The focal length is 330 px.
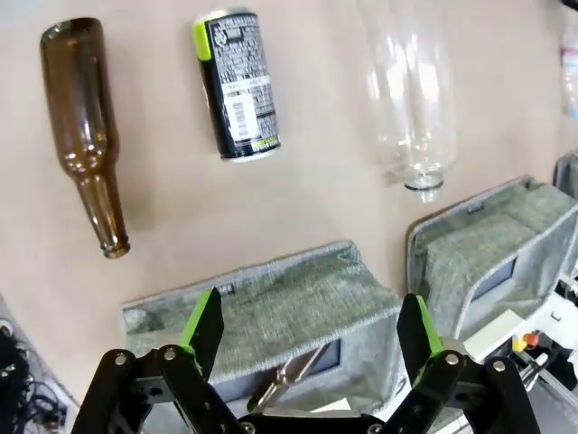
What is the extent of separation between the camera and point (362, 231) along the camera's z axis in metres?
0.363

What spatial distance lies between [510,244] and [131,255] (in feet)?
1.325

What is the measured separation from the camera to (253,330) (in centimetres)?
27.6

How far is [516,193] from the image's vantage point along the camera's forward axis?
405 mm

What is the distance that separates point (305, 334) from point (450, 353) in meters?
0.179

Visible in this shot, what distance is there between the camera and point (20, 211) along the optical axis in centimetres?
23.9

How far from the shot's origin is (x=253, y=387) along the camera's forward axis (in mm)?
396

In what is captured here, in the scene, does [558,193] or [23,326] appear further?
[558,193]

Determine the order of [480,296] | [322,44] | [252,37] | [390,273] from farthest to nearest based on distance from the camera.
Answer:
1. [480,296]
2. [390,273]
3. [322,44]
4. [252,37]

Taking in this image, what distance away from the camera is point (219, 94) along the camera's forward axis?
0.221 meters

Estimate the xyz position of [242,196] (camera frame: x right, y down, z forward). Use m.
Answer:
(-0.044, -0.024, 0.305)

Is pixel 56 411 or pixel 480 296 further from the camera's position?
pixel 480 296

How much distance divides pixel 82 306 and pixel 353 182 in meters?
0.319

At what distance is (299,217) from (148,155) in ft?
0.518

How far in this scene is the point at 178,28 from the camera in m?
0.231

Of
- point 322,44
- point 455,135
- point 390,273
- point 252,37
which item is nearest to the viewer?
point 252,37

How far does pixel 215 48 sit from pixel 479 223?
353 millimetres

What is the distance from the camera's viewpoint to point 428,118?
33.3cm

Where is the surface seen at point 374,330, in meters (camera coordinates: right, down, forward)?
(0.101, 0.129, 0.366)

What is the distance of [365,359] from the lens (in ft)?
1.333

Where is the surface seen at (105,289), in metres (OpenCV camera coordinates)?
(-0.189, 0.070, 0.296)

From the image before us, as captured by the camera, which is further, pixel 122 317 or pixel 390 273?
pixel 390 273

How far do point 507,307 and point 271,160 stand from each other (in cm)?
49.4
